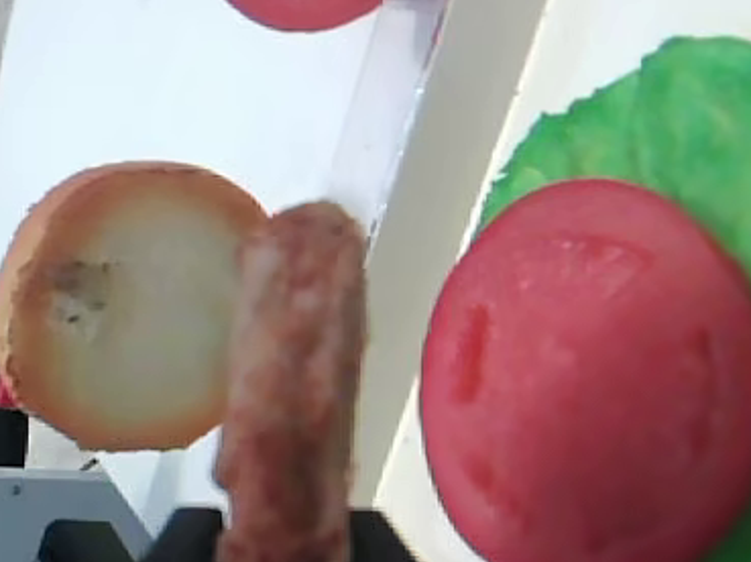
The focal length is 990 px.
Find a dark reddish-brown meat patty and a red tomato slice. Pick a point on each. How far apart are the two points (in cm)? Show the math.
Dark reddish-brown meat patty: at (290, 438), depth ≈ 10.1 cm
Red tomato slice: at (599, 389), depth ≈ 19.3 cm
Difference across the image ≈ 6.1 cm
Depth difference = 19.3 - 10.1 = 9.2 cm
Distance = sqrt(difference across the image^2 + depth difference^2) = sqrt(6.1^2 + 9.2^2) = 11.0 cm
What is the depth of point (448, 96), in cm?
26.0
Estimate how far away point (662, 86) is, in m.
0.197
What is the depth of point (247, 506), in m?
0.101
